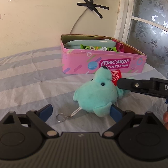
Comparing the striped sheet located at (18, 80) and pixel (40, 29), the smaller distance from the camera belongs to the striped sheet located at (18, 80).
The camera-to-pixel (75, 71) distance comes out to 25.5 cm.
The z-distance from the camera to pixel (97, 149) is 4.7 cm.
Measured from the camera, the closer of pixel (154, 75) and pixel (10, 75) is pixel (10, 75).
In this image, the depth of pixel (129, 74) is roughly 29.3 cm.
